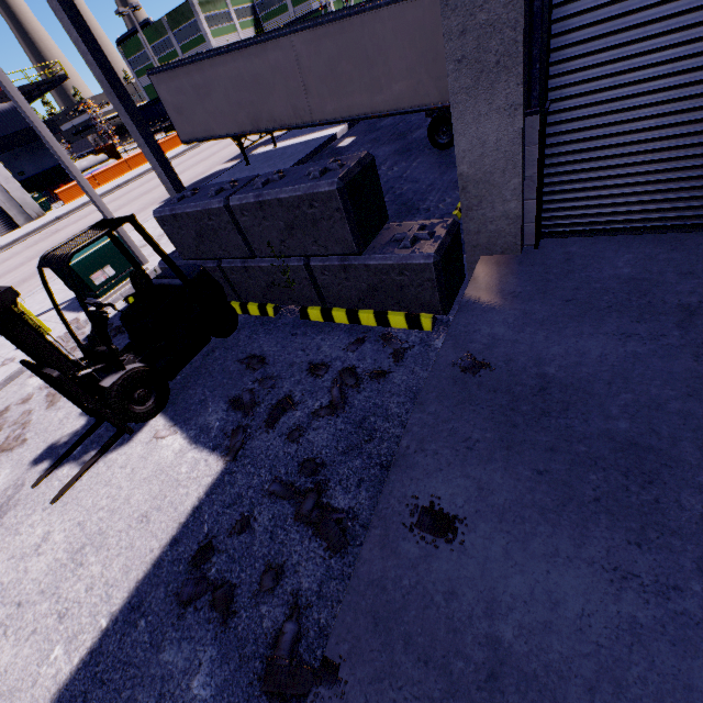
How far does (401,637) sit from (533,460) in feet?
4.91

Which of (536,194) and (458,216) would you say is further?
(458,216)

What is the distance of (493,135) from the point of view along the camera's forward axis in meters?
3.71

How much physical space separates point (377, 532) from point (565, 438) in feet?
5.22

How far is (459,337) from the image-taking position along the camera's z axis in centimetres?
375

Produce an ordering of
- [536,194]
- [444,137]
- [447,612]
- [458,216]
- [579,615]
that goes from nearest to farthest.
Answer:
[579,615], [447,612], [536,194], [458,216], [444,137]

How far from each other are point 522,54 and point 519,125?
572 millimetres

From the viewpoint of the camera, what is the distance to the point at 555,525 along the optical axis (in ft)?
7.63

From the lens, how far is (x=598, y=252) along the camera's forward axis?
13.3ft

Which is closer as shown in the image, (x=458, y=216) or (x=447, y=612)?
(x=447, y=612)

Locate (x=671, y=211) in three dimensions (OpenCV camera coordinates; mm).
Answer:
(3452, -1510, 3789)

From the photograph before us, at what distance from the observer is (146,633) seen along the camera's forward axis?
293cm

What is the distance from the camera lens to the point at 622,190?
12.6ft

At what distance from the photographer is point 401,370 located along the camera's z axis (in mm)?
4191

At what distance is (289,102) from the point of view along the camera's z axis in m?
13.0

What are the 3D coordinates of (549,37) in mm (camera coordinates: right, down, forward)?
(1823, -2884, 3232)

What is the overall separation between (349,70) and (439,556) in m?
13.8

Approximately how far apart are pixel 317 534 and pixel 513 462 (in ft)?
5.75

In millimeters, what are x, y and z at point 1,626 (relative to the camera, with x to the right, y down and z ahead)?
(-3357, 2640, 3373)

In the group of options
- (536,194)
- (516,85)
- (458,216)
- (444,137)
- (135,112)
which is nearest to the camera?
(516,85)

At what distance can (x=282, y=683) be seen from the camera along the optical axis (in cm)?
242

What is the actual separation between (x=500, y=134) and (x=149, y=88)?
9979cm

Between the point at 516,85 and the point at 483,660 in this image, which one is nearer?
the point at 483,660
